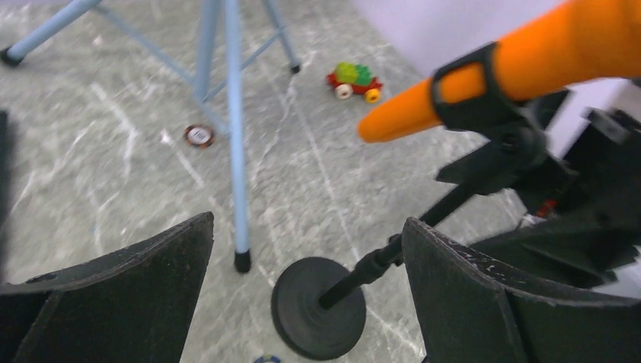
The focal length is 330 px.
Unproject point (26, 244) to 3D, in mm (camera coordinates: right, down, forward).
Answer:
(-279, 58, 307)

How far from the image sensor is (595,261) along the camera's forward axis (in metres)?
0.210

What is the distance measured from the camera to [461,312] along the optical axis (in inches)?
3.43

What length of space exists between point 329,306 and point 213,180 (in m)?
0.211

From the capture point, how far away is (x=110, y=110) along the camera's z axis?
1.371 feet

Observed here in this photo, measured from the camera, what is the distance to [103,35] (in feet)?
1.567

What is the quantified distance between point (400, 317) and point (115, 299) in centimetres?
39.5

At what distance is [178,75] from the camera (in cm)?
49.0

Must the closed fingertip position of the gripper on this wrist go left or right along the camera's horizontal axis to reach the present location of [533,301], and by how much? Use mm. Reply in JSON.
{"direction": "right", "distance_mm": 45}

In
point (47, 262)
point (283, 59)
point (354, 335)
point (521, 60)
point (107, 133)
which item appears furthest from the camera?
point (283, 59)

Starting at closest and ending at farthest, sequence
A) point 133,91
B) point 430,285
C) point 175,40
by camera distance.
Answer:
1. point 430,285
2. point 133,91
3. point 175,40

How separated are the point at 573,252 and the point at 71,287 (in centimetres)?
26.3

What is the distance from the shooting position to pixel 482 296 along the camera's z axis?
0.076 m

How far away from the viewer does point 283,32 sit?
464mm

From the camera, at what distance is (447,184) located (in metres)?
0.590

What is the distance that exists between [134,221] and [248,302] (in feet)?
0.500

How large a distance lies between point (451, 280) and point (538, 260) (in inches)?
6.65

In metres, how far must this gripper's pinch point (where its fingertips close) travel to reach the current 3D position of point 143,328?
0.076

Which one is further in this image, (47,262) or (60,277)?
(47,262)

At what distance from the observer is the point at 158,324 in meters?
0.100

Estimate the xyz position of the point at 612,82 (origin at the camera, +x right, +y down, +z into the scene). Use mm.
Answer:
(523, -180, 576)

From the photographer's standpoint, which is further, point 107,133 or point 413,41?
point 413,41

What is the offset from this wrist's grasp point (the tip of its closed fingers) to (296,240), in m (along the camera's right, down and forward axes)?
(-0.023, 0.055, 0.268)

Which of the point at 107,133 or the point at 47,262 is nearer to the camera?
the point at 47,262

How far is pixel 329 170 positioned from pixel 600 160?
0.330 metres

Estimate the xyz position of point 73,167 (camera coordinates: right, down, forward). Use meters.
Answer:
(-0.276, -0.018, 0.362)

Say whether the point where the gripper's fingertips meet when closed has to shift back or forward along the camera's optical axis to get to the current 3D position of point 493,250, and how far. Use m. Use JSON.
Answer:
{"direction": "forward", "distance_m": 0.073}
